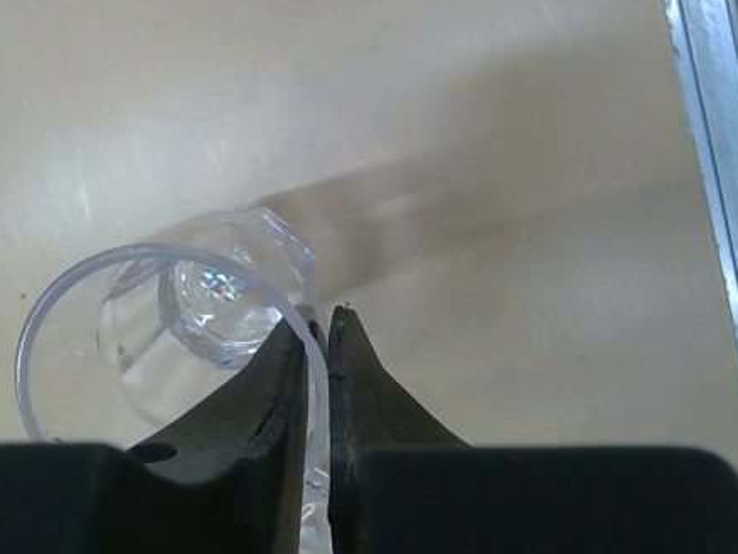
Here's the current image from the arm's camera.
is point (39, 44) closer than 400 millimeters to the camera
Yes.
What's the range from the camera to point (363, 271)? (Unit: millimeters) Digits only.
207
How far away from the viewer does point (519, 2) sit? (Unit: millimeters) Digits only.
178
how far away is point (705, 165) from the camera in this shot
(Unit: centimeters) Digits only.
18.0
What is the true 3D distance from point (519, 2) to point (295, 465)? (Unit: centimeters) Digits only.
13.8
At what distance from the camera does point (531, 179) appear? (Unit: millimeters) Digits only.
190
